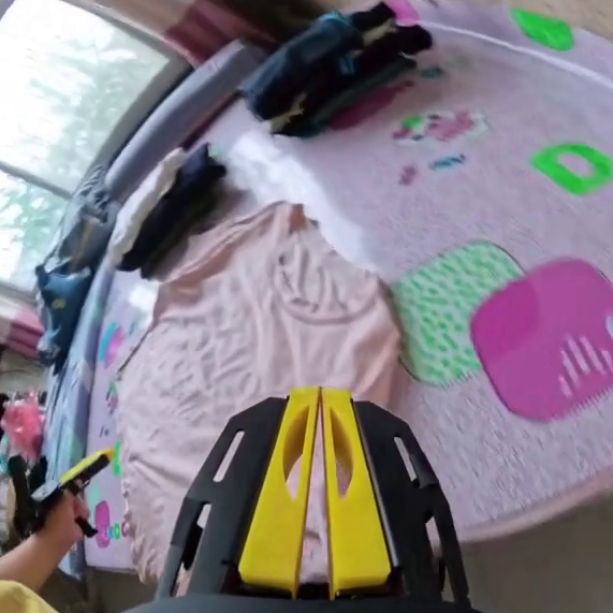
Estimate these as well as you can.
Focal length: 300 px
distance from camera to the surface at <95, 314>	1063 mm
the surface at <110, 559> observed depth	449 mm
the surface at <134, 380> depth (from camera)	616 mm
